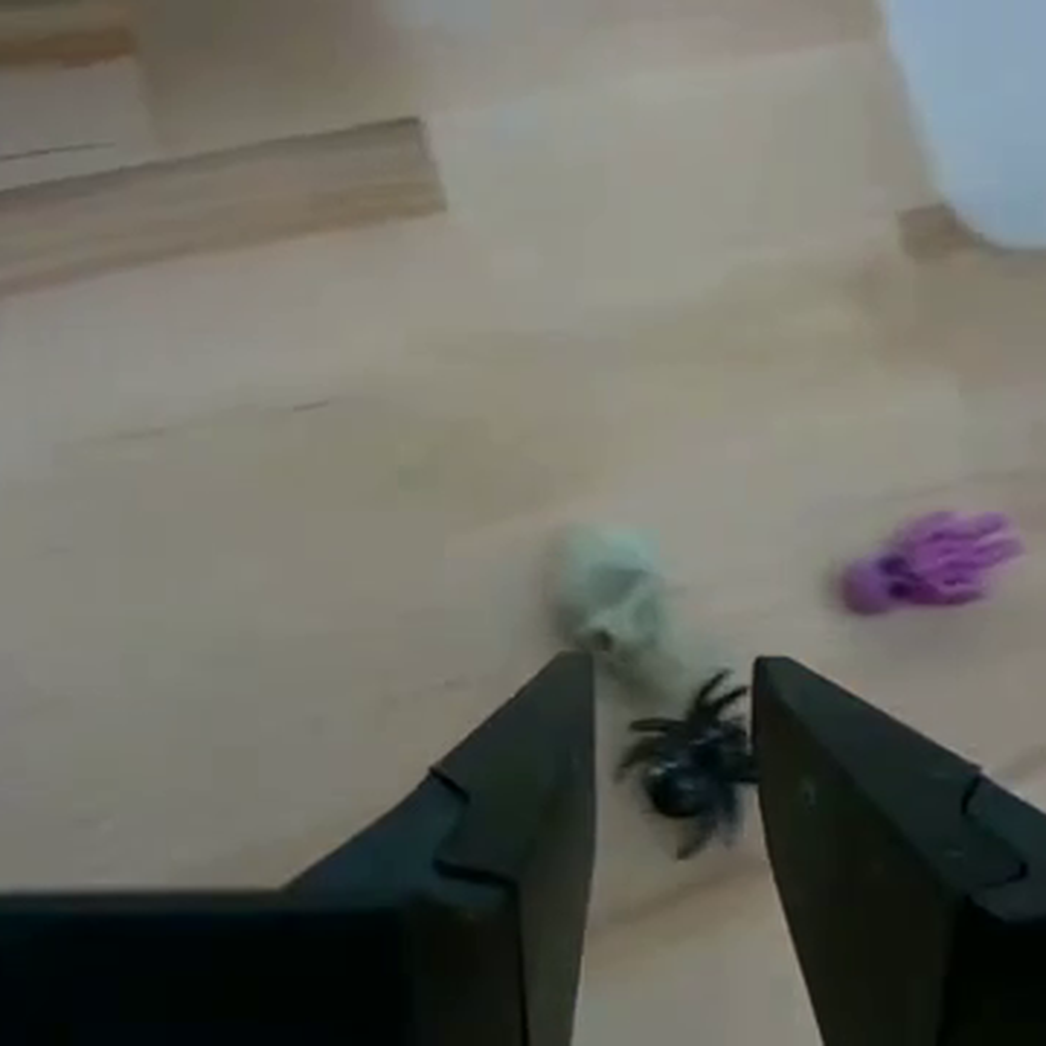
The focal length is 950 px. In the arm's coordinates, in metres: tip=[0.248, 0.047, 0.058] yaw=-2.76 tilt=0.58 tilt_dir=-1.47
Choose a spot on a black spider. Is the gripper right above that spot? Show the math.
Black spider: pixel (690, 771)
Where the gripper would land: (581, 708)
Gap right in the image ~ 0.020 m
Gap up in the image ~ -0.011 m
Image right, in the arm's axes = (cos(yaw), sin(yaw)) = (cos(-2.76), sin(-2.76)) = (-0.928, -0.372)
Image up, in the arm's axes = (-sin(yaw), cos(yaw)) = (0.372, -0.928)
Move = gap right * image right + gap up * image up = 0.020 * (-0.928, -0.372) + (-0.011) * (0.372, -0.928) = (-0.023, 0.003) m
New position = tip + move = (0.248, 0.047) + (-0.023, 0.003) = (0.225, 0.050) m
Length of the move = sqrt((-0.023)**2 + 0.003**2) = 0.023 m
Lined up (within 0.02 m)? 0.023 >= 0.02, so no
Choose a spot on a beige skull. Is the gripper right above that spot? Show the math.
Beige skull: pixel (608, 594)
Where the gripper would land: (581, 708)
Gap right in the image ~ 0.005 m
Gap up in the image ~ 0.022 m
Image right, in the arm's axes = (cos(yaw), sin(yaw)) = (cos(-2.76), sin(-2.76)) = (-0.928, -0.372)
Image up, in the arm's axes = (-sin(yaw), cos(yaw)) = (0.372, -0.928)
Move = gap right * image right + gap up * image up = 0.005 * (-0.928, -0.372) + 0.022 * (0.372, -0.928) = (0.004, -0.022) m
New position = tip + move = (0.248, 0.047) + (0.004, -0.022) = (0.252, 0.025) m
Length of the move = sqrt(0.004**2 + (-0.022)**2) = 0.022 m
Lined up (within 0.02 m)? 0.022 >= 0.02, so no
